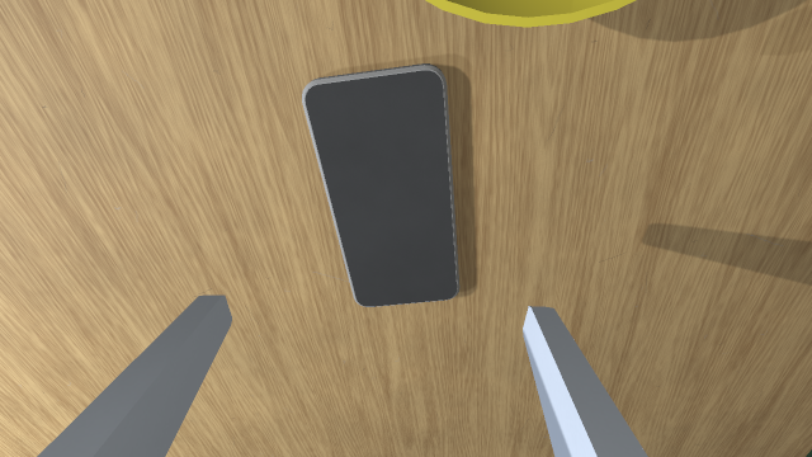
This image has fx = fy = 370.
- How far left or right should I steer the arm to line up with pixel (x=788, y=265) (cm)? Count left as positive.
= -24.9
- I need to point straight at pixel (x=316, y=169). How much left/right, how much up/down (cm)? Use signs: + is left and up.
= (+4.3, +0.2)
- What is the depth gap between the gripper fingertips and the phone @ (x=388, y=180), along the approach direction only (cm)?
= 9.8
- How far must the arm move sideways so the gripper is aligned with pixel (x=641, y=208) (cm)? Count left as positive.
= -14.2
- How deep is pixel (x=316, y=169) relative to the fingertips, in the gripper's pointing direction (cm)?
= 10.5
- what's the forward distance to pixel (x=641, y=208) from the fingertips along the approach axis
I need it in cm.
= 11.0
